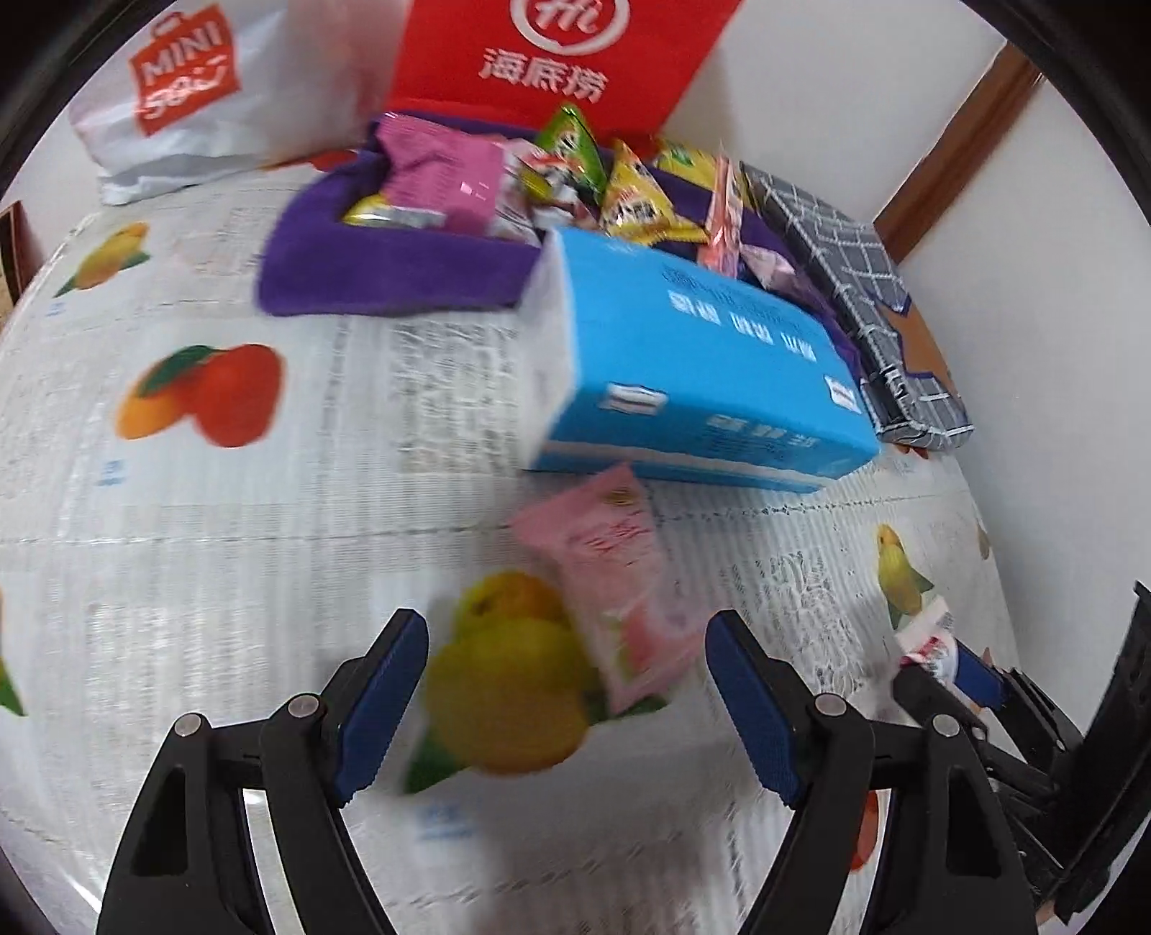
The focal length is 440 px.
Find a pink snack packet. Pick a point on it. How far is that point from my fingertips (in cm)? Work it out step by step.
Where the fingertips would meet: pixel (567, 615), depth ≈ 13.1 cm
Pink snack packet: pixel (641, 634), depth ≈ 12.4 cm
Ahead = object depth − fingertip depth = 12.4 − 13.1 = -0.7 cm
Right of the fingertips ≈ 2.2 cm
Down from the fingertips ≈ 0.5 cm
Total distance = √(ahead² + right² + down²) = √((-0.7)² + 2.2² + 0.5²) = 2.4 cm
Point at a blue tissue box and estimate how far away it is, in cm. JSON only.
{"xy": [665, 365], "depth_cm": 12.8}
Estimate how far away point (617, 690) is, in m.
0.121
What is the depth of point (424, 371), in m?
0.166
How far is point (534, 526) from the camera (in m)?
0.133
